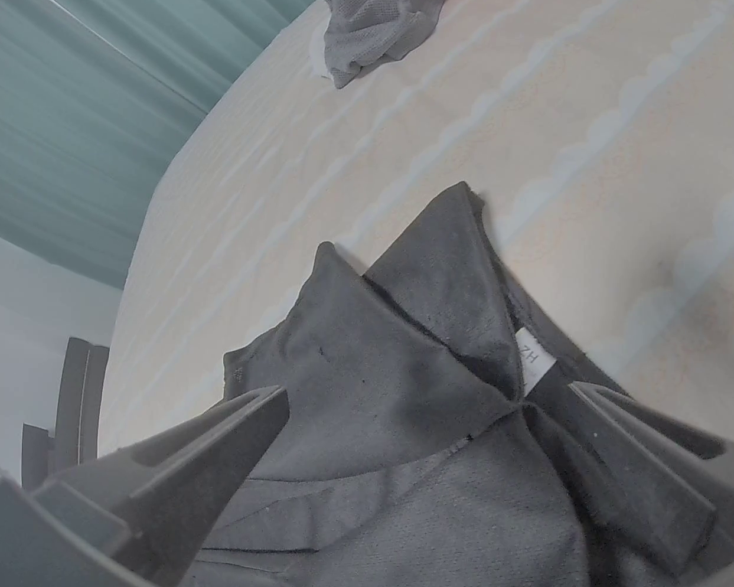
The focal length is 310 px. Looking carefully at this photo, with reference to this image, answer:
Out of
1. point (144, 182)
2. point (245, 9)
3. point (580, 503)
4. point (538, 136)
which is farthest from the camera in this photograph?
point (144, 182)

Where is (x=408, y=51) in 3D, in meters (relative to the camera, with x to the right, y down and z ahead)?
(0.034, -0.237, 0.242)

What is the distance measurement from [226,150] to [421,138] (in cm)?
49.1

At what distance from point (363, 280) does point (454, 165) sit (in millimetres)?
88

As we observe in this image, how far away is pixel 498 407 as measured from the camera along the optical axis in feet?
0.361

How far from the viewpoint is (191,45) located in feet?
3.320

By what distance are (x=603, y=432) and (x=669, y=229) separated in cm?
8.9

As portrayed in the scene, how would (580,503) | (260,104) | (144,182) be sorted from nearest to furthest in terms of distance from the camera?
(580,503) < (260,104) < (144,182)

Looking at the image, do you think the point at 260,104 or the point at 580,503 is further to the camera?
the point at 260,104

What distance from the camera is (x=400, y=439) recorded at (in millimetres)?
132

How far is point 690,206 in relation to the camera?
79mm

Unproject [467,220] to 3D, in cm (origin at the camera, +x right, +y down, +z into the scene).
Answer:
(4.9, -3.5, 14.0)

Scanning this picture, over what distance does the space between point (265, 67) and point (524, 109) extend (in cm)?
81.3

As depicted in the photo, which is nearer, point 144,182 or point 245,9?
point 245,9

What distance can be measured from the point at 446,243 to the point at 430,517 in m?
0.123

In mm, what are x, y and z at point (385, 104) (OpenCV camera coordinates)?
(12, -162, 234)

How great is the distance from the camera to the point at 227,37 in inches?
40.44

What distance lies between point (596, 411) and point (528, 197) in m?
0.105

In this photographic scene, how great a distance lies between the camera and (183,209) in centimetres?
59.6

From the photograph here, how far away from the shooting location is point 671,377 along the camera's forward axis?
0.077m

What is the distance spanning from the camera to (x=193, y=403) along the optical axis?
0.988 ft

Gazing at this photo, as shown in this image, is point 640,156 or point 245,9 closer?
point 640,156

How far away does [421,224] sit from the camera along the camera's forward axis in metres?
0.158
